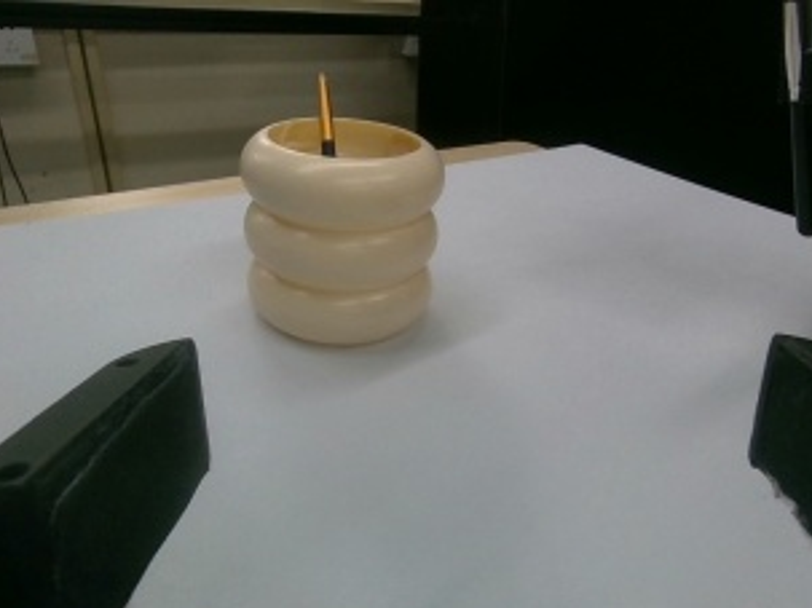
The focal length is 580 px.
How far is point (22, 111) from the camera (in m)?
1.248
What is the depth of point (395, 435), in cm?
25.6
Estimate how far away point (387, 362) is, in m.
0.301
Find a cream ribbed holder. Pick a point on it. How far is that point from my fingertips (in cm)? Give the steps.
Where the fingertips would meet: pixel (470, 360), depth ≈ 11.4 cm
Cream ribbed holder: pixel (339, 220), depth ≈ 26.6 cm
Ahead = object depth − fingertip depth = 26.6 − 11.4 = 15.2 cm
Right of the fingertips ≈ -4.7 cm
Down from the fingertips ≈ -5.4 cm
Straight-line distance = √(ahead² + right² + down²) = √(15.2² + (-4.7)² + (-5.4)²) = 16.8 cm
